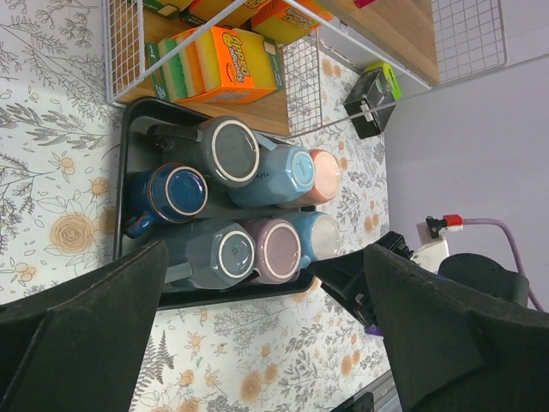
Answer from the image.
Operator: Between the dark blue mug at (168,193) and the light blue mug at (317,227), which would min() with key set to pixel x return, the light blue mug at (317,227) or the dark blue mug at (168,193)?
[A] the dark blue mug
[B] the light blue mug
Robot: A
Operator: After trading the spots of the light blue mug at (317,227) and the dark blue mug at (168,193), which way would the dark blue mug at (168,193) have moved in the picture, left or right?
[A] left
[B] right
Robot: B
